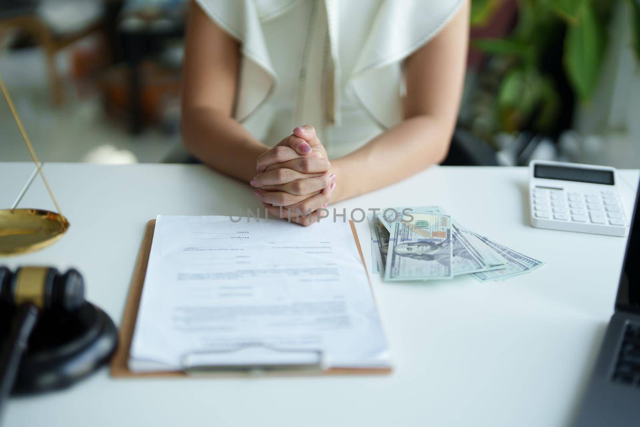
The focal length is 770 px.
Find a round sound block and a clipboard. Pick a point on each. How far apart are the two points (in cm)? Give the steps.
Round sound block: at (67, 349), depth ≈ 60.6 cm
Clipboard: at (133, 315), depth ≈ 68.2 cm
Gap in the image plane ≈ 3.8 cm
Depth gap = 68.2 − 60.6 = 7.6 cm
Total distance = √(gap in the image plane² + depth gap²) = √(3.8² + 7.6²) = 8.5 cm
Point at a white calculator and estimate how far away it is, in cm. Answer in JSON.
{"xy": [576, 198], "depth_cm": 88.7}
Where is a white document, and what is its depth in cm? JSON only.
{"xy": [254, 296], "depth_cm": 69.7}
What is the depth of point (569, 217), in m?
0.857
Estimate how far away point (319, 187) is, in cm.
84.7
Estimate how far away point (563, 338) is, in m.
0.685
